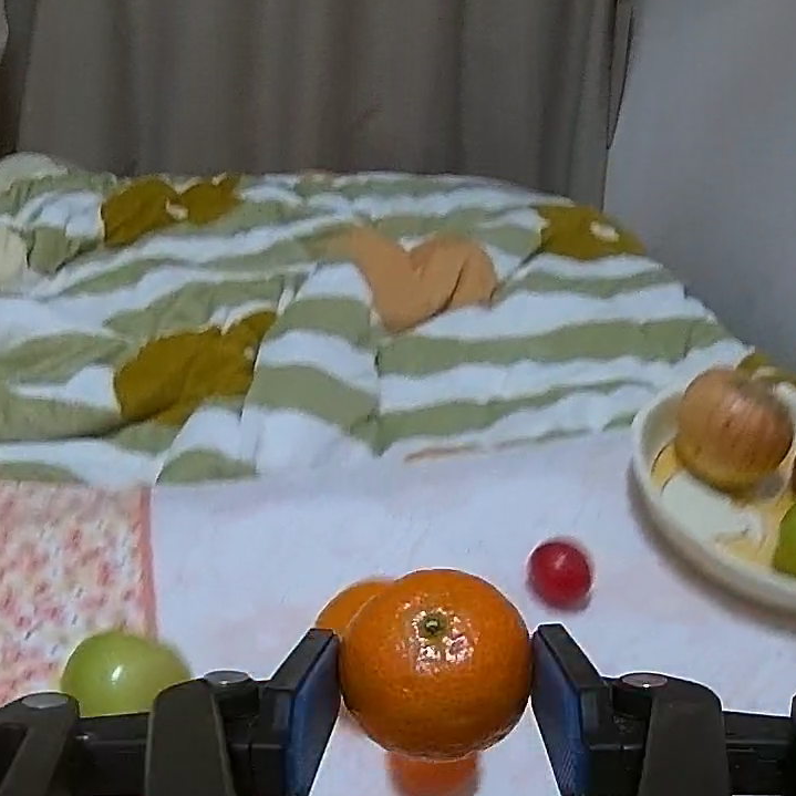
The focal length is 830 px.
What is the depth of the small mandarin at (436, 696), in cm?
14.5
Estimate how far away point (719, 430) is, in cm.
45.2
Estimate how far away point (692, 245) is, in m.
1.33
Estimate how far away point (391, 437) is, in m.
0.81
